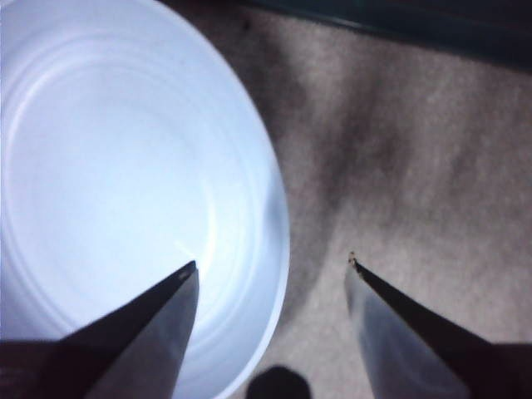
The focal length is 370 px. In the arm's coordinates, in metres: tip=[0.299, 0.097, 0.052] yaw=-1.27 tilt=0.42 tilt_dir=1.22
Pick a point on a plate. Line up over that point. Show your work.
Plate: at (141, 169)
Where the gripper would land: (291, 271)
Offset right in the image ≈ -0.078 m
Offset up in the image ≈ 0.035 m
Image right, in the arm's axes = (cos(yaw), sin(yaw)) = (cos(-1.27), sin(-1.27)) = (0.296, -0.955)
Image up, in the arm's axes = (-sin(yaw), cos(yaw)) = (0.955, 0.296)
Move = offset right × image right + offset up × image up = -0.078 × (0.296, -0.955) + 0.035 × (0.955, 0.296) = (0.010, 0.085) m
New position = tip + move = (0.299, 0.097) + (0.010, 0.085) = (0.309, 0.182) m
Distance to move = √(0.010² + 0.085²) = 0.086 m
Lined up to begin with (within 0.02 m)? 0.086 ≥ 0.02, so no
